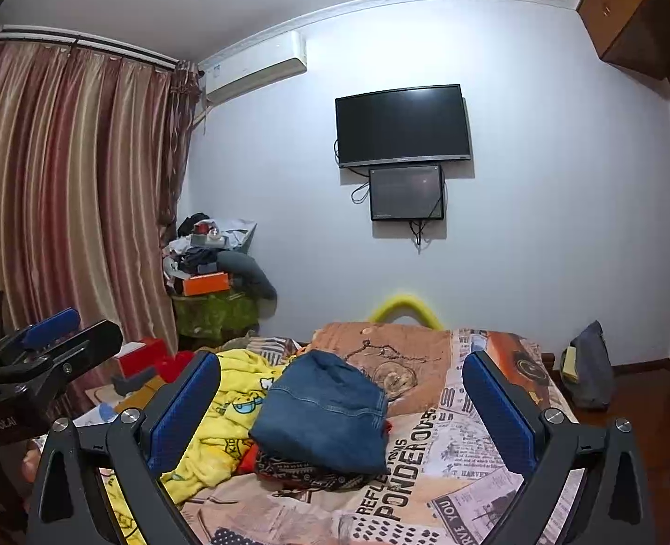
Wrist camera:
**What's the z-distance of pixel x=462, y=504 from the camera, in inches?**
Roughly 11.8in.

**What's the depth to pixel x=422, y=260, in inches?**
About 60.6in from the camera.

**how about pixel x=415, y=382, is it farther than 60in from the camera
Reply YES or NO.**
NO

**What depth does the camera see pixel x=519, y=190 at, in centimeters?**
About 126.0cm from the camera.

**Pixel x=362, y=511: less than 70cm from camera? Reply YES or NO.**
YES

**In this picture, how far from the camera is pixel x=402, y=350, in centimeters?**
That's 84.0cm.

